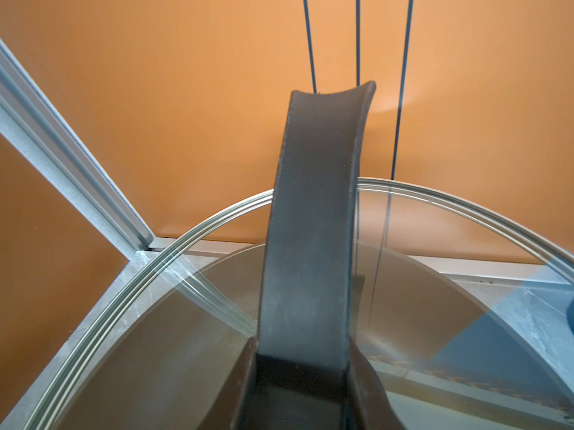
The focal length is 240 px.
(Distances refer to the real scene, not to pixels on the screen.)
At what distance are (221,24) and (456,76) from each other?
0.623 ft

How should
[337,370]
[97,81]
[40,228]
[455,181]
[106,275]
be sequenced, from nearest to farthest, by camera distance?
[337,370] < [455,181] < [97,81] < [40,228] < [106,275]

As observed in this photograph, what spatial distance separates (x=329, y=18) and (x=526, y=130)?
0.183m

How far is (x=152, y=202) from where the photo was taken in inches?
15.14

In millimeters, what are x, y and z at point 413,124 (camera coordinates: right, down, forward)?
(113, -76, 208)

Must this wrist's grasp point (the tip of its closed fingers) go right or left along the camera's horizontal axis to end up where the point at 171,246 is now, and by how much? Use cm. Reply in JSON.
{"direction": "left", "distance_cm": 8.9}

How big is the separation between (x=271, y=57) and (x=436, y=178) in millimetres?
193

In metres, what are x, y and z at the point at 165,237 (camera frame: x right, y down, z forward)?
(-0.215, 0.037, 0.445)

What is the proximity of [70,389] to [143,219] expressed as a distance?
32.9 cm

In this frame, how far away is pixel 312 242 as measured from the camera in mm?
77

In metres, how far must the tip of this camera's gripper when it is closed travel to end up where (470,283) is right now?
0.265

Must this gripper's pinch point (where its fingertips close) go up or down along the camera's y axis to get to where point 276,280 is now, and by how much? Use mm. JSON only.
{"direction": "up", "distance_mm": 29}

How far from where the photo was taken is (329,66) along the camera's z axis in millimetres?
197

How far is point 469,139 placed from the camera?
20.4 centimetres

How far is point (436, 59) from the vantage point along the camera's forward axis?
174 mm

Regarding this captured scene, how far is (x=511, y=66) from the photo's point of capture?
164 millimetres

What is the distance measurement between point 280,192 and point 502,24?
0.198m

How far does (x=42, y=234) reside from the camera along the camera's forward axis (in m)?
0.329

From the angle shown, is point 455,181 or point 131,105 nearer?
point 455,181

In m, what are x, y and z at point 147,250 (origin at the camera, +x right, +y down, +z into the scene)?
(-0.244, 0.058, 0.441)

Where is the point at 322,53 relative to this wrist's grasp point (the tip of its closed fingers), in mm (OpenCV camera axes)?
(23, -172, 96)

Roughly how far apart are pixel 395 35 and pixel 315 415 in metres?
0.218

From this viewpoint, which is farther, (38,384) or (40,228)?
(40,228)

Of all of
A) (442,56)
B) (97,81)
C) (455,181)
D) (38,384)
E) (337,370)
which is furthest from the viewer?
(38,384)

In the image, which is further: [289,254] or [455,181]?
[455,181]

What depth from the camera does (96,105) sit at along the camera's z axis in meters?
0.286

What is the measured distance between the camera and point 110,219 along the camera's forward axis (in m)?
0.395
